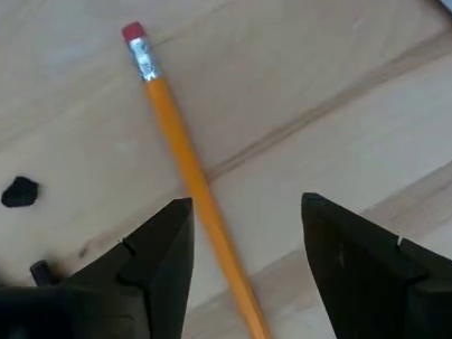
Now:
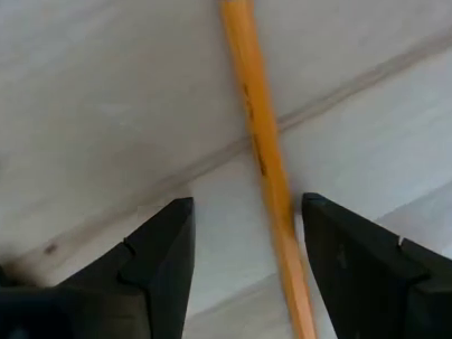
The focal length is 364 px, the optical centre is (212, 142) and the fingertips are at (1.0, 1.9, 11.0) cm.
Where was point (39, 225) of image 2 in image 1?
[75, 233]
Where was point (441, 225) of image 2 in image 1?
[408, 226]
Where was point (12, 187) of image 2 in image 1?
[56, 205]
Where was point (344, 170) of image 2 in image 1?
[306, 185]
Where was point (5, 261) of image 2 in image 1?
[51, 261]
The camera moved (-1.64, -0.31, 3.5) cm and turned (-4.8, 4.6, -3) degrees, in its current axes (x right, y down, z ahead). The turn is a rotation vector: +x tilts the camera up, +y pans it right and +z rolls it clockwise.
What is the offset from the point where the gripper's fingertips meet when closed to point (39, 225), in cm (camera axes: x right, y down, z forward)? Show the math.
Match in image 1: (75, 233)
Lens distortion: small
Without the rotation = (75, 233) rotated by (4.8, -4.6, 3) degrees = (39, 196)
Shift in y = 196 - 225 = -29 px
Pixels from centre = 196 - 142 = 54 px
Depth = (focal length · move down - pixels from centre · move ahead) / shift = (364 · (-0.31) - 54 · 3.5) / (-29) = (-112.84 - 189) / (-29) = -301.84 / (-29) = 10.4 cm
Right of the camera = (x - centre x) · depth / focal length = (39 - 212) · 10.4 / 364 = -4.9 cm
Down from the camera = (y - centre y) · depth / focal length = (225 - 142) · 10.4 / 364 = 2.4 cm
Offset = (right, down, depth) - fingertips = (-4.9, 2.4, 10.4) - (1.0, 1.9, 11.0) = (-5.9, 0.5, -0.6) cm
Would closing now pinch that exact spot? no
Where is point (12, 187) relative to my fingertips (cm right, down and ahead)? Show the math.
Match in image 1: (56, 205)
Lens distortion: small
Without the rotation = (56, 205) rotated by (4.8, -4.6, 3) degrees = (19, 167)
Shift in y = 167 - 187 = -20 px
Pixels from centre = 167 - 142 = 25 px
Depth = (focal length · move down - pixels from centre · move ahead) / shift = (364 · (-0.31) - 25 · 3.5) / (-20) = (-112.84 - 87.5) / (-20) = -200.34 / (-20) = 10.0 cm
Right of the camera = (x - centre x) · depth / focal length = (12 - 212) · 10.0 / 364 = -5.5 cm
Down from the camera = (y - centre y) · depth / focal length = (187 - 142) · 10.0 / 364 = 1.2 cm
Offset = (right, down, depth) - fingertips = (-5.5, 1.2, 10.0) - (1.0, 1.9, 11.0) = (-6.5, -0.7, -1.0) cm
Would closing now pinch that exact spot? no
